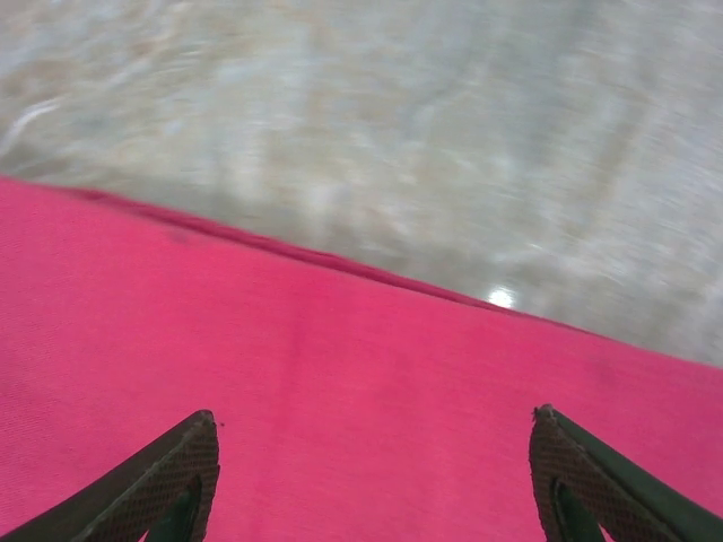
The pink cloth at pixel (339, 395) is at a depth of 222 millimetres.
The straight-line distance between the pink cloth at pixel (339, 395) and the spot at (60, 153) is 212 millimetres.
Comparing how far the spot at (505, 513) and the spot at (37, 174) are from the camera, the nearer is the spot at (505, 513).
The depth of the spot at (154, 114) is 252 millimetres.
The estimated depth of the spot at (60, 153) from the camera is 255 millimetres.
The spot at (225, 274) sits 228 millimetres from the camera.
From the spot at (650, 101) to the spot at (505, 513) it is 223 millimetres.
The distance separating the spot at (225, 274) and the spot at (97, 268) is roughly 73 millimetres.
